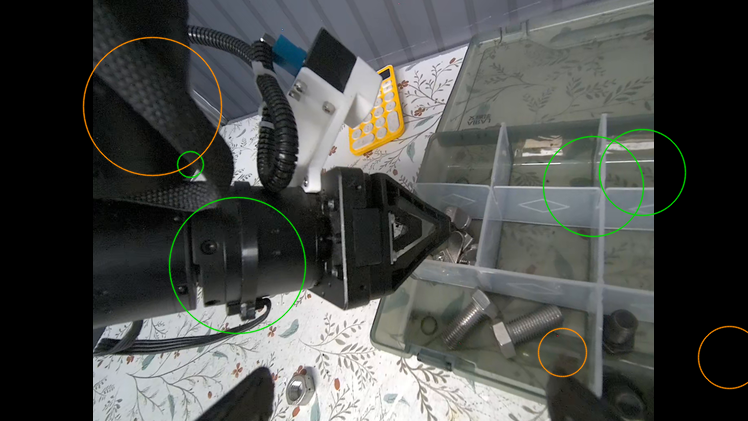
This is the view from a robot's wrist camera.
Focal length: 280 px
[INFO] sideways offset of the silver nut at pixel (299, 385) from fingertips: left 11 centimeters
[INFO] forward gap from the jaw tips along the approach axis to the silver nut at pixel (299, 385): 12 centimeters
